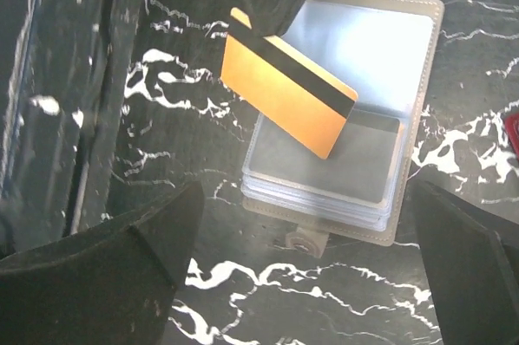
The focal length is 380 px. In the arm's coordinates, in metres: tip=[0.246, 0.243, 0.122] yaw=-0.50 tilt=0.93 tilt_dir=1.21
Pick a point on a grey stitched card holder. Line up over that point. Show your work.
Grey stitched card holder: pixel (359, 50)
Where the gripper would land: (321, 175)
Error right in the image ≈ 0.024 m
Error up in the image ≈ 0.077 m
Image right, in the arm's axes = (cos(yaw), sin(yaw)) = (cos(-0.50), sin(-0.50)) = (0.878, -0.479)
Image up, in the arm's axes = (-sin(yaw), cos(yaw)) = (0.479, 0.878)
Move = error right × image right + error up × image up = 0.024 × (0.878, -0.479) + 0.077 × (0.479, 0.878) = (0.058, 0.056) m
Target = tip + move = (0.246, 0.243) + (0.058, 0.056) = (0.304, 0.299) m
Length of the move = √(0.058² + 0.056²) = 0.081 m
Lined up to begin with (within 0.02 m)? 0.081 ≥ 0.02, so no
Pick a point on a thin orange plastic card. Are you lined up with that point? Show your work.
Thin orange plastic card: pixel (288, 94)
Where the gripper would land: (321, 175)
Error right in the image ≈ -0.014 m
Error up in the image ≈ 0.046 m
Image right, in the arm's axes = (cos(yaw), sin(yaw)) = (cos(-0.50), sin(-0.50)) = (0.878, -0.479)
Image up, in the arm's axes = (-sin(yaw), cos(yaw)) = (0.479, 0.878)
Move = error right × image right + error up × image up = -0.014 × (0.878, -0.479) + 0.046 × (0.479, 0.878) = (0.010, 0.047) m
Target = tip + move = (0.246, 0.243) + (0.010, 0.047) = (0.256, 0.290) m
Length of the move = √(0.010² + 0.047²) = 0.048 m
Lined up (within 0.02 m)? 0.048 ≥ 0.02, so no
